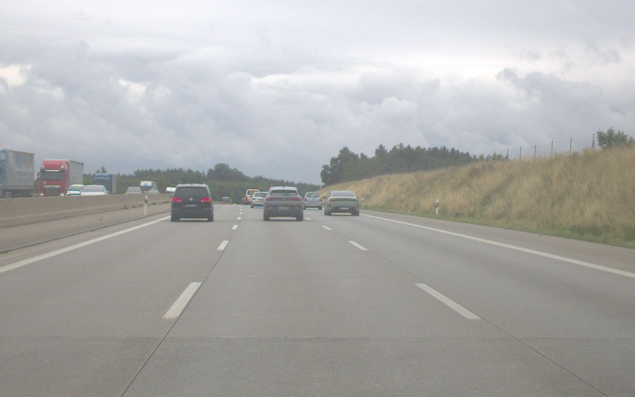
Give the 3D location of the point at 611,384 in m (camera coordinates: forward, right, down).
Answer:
(11.19, 2.30, 1.44)

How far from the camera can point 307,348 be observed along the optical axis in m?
13.4

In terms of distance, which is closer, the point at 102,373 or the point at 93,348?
the point at 102,373

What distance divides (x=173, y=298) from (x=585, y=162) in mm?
58071

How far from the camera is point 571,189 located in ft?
227

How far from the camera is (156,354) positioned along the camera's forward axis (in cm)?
1294

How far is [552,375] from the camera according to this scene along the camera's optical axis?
11.6 meters

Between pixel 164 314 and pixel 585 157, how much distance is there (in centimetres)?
6098

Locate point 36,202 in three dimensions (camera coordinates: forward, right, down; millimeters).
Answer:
(49031, -9643, 123)

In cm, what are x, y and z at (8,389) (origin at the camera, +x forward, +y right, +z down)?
(1064, -230, 141)

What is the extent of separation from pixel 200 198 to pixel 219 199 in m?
0.83

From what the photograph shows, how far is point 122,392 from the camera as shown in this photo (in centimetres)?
1053

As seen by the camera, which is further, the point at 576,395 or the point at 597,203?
the point at 597,203

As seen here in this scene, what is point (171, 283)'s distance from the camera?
21996 millimetres

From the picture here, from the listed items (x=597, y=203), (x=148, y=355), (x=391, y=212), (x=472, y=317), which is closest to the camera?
(x=148, y=355)

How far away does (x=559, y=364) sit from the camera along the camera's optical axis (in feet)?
40.4

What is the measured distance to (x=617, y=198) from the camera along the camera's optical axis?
59.3 m

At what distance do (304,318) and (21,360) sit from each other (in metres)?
4.72

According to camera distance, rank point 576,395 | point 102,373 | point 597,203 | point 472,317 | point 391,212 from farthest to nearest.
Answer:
point 391,212
point 597,203
point 472,317
point 102,373
point 576,395

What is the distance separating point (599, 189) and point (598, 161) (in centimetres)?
713

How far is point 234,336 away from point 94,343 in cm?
151

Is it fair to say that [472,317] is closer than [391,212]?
Yes

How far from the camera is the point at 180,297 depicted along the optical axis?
19.1 meters
